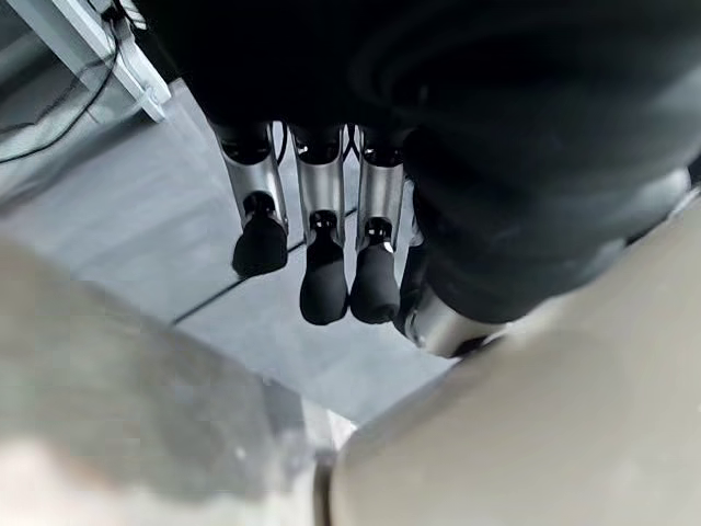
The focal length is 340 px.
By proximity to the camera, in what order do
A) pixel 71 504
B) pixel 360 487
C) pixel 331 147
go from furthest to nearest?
pixel 331 147 > pixel 360 487 > pixel 71 504

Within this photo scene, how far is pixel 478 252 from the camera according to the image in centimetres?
7.1

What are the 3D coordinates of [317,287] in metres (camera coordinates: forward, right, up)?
(0.145, -0.017, -0.002)

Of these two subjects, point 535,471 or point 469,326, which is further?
point 469,326

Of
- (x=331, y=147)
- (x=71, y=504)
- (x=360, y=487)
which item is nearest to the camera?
(x=71, y=504)

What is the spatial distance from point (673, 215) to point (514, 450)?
2.22 inches

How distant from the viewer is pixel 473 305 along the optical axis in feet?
0.278

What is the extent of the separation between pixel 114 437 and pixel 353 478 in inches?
2.13

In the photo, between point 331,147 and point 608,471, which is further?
point 331,147

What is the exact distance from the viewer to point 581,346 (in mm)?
73

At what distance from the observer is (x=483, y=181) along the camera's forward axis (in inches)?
2.41

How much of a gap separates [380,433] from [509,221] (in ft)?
0.192

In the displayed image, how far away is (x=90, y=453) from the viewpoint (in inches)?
2.73

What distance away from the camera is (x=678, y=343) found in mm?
65

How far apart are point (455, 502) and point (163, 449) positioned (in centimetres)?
6.5

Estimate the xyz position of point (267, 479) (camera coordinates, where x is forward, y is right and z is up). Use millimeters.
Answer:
(88, -23, -50)

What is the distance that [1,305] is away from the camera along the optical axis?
0.289 ft

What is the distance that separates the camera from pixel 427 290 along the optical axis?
9.5 centimetres

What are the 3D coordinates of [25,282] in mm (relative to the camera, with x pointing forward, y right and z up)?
(98, -96, 0)

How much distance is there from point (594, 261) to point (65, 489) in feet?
0.348

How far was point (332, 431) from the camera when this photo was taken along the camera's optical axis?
11.0cm

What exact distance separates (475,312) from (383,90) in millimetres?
55

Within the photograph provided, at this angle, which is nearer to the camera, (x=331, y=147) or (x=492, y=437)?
(x=492, y=437)
